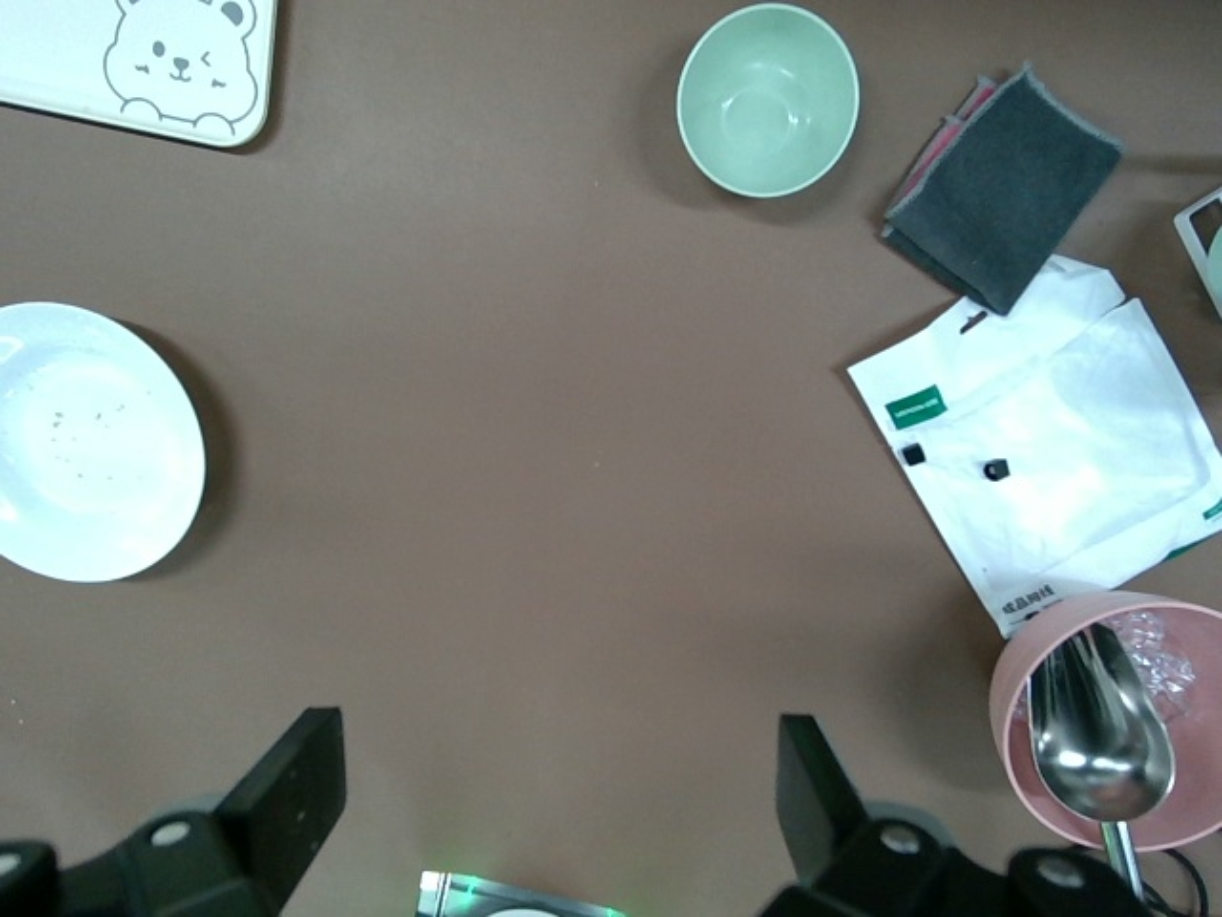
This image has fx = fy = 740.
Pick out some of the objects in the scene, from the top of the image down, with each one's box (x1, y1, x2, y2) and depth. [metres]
- white bear tray: [0, 0, 277, 147]; 0.541 m
- light green bowl: [676, 4, 859, 197]; 0.527 m
- dark gray cloth: [882, 67, 1123, 315]; 0.532 m
- white plastic bag: [850, 256, 1222, 636]; 0.574 m
- white plate: [0, 302, 206, 583]; 0.601 m
- clear plastic wrap: [1014, 609, 1195, 722]; 0.580 m
- metal spoon: [1029, 625, 1174, 900]; 0.562 m

